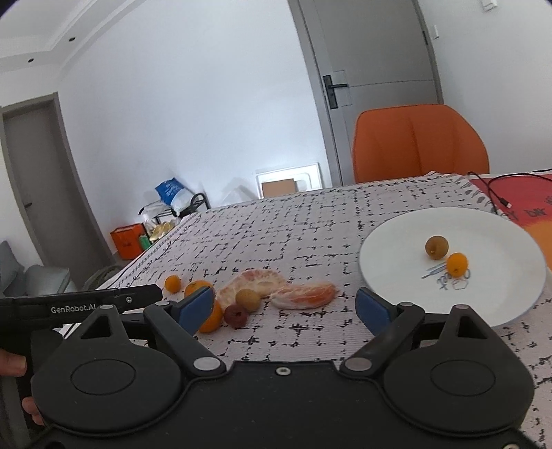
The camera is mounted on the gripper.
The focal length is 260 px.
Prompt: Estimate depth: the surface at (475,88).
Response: 89.6 cm

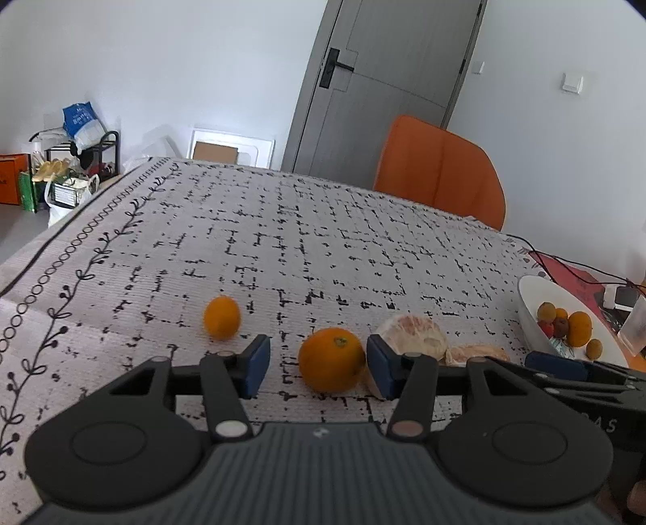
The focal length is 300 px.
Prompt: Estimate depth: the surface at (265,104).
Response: 141.6 cm

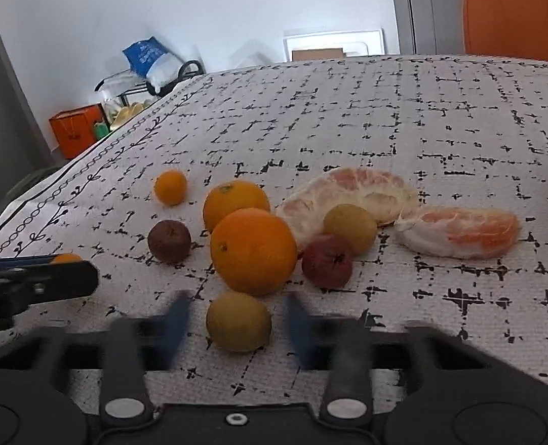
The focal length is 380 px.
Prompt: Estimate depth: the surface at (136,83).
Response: 183.4 cm

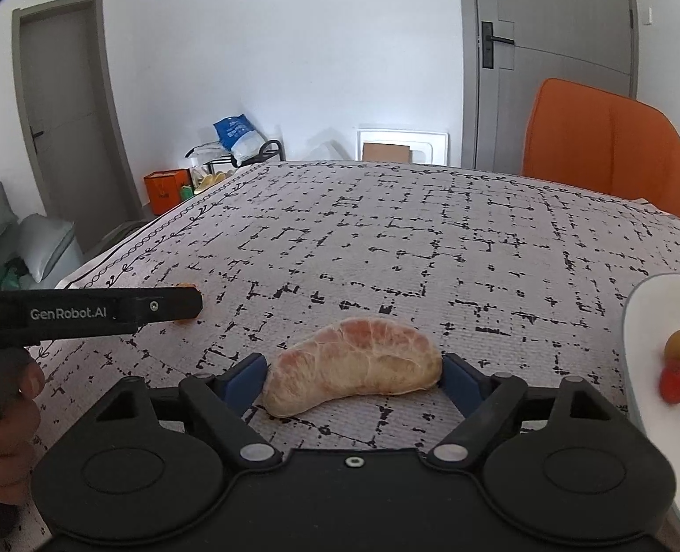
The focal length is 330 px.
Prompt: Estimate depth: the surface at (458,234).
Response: 26.3 cm

